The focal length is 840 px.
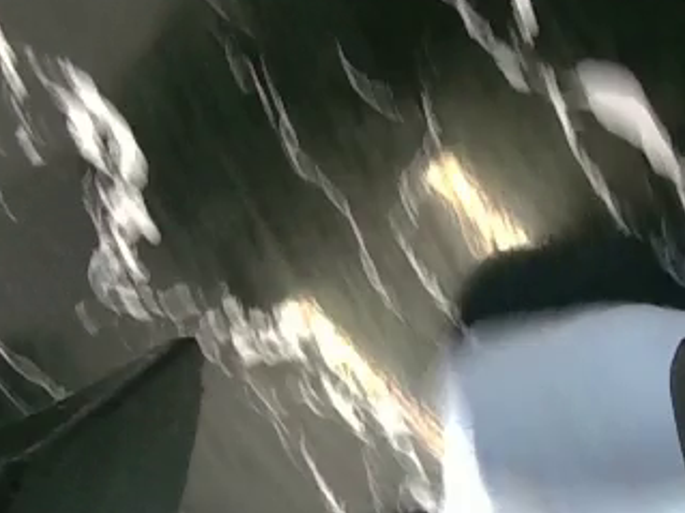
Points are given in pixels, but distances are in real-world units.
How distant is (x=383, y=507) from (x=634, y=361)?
0.093 m

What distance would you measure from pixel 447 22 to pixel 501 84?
17 millimetres

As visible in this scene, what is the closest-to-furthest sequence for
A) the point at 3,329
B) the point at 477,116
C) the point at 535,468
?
1. the point at 477,116
2. the point at 535,468
3. the point at 3,329

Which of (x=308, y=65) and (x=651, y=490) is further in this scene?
(x=651, y=490)

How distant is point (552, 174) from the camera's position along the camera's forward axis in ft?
0.582

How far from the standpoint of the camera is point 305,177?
0.654 feet

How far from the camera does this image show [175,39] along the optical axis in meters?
0.193

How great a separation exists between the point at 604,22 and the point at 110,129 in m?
0.120

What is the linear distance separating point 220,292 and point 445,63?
0.090 m

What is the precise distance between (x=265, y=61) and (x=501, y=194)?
60mm

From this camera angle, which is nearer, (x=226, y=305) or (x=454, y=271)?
(x=454, y=271)

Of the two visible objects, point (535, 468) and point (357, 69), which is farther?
point (535, 468)

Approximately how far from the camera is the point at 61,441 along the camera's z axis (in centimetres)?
10.3

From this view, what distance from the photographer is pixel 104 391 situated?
0.404ft

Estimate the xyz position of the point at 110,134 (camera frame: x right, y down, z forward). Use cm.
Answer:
(-5.6, -3.0, 21.2)

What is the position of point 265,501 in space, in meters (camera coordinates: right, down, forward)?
(-0.023, 0.075, 0.263)

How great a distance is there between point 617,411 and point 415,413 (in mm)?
54

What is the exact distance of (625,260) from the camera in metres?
0.181

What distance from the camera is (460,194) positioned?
7.39 inches

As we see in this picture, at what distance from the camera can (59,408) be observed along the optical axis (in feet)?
0.383

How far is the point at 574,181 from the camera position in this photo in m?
0.177

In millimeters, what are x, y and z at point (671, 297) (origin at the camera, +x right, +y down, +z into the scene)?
(74, 9, 182)

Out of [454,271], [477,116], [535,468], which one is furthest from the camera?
[535,468]
